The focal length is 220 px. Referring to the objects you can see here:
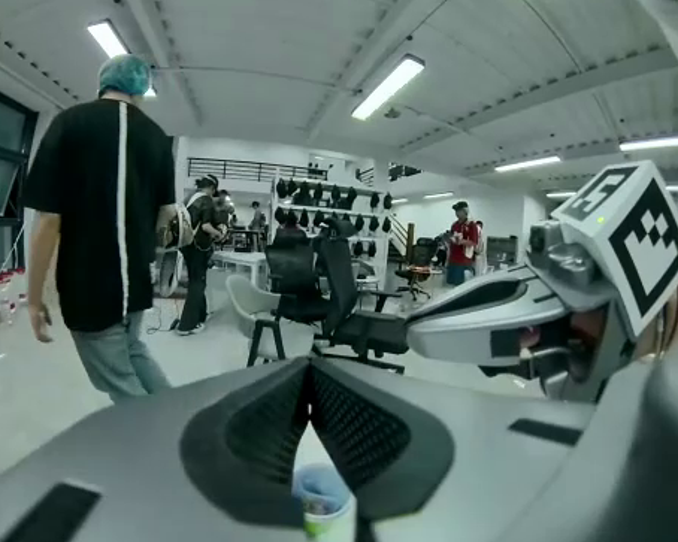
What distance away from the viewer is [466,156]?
4032 millimetres

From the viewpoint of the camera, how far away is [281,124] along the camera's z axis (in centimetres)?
322.6

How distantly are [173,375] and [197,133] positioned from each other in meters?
3.622

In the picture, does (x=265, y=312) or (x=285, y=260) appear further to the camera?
(x=285, y=260)

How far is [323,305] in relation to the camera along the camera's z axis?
1.931 metres

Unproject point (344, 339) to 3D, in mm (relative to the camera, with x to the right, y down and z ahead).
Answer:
(39, 441, 1436)

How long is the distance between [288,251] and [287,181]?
1408mm

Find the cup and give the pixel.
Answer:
(320,497)

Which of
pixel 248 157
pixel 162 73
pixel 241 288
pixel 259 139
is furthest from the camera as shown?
pixel 248 157

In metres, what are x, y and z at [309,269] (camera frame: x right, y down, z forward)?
(-0.277, -0.012, 2.148)

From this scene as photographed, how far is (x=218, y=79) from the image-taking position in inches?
73.47

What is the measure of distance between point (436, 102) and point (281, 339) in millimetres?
3264

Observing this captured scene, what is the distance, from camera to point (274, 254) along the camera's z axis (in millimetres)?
2084

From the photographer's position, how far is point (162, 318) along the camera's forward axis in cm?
205.0

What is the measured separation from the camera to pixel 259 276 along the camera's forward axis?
2.123 meters

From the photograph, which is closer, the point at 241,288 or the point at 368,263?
the point at 241,288

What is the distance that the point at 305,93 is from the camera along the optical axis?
2340mm

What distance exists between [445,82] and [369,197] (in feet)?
6.666
